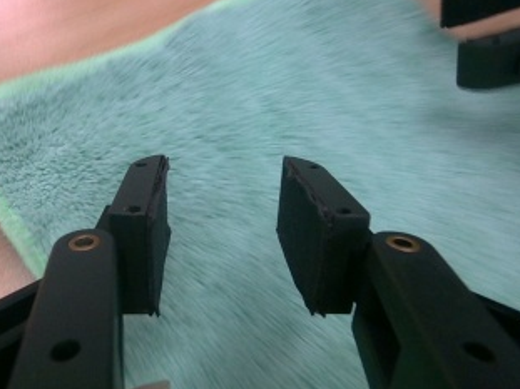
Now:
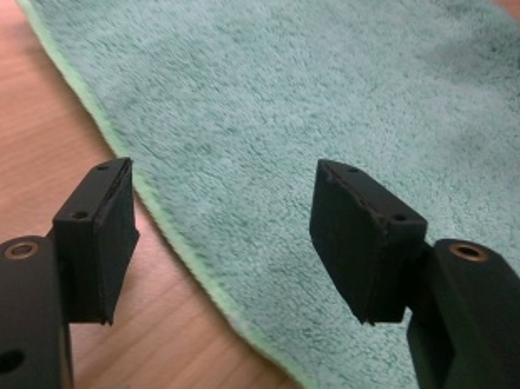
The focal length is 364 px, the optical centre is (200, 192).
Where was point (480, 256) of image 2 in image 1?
on the gripper
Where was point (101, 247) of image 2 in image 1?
on the gripper
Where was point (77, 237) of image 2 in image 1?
on the gripper
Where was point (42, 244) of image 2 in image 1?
on the gripper
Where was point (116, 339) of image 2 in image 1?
out of view
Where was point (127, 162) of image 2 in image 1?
on the gripper
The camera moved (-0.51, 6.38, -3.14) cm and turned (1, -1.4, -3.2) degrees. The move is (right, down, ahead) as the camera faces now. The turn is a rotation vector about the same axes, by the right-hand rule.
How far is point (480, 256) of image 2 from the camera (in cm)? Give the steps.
Match in image 1: it moves with the camera, so can't triangulate
Depth by eye ≈ 6.7 cm
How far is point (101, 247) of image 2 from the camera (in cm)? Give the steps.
Match in image 1: it moves with the camera, so can't triangulate
Depth by eye ≈ 7.2 cm
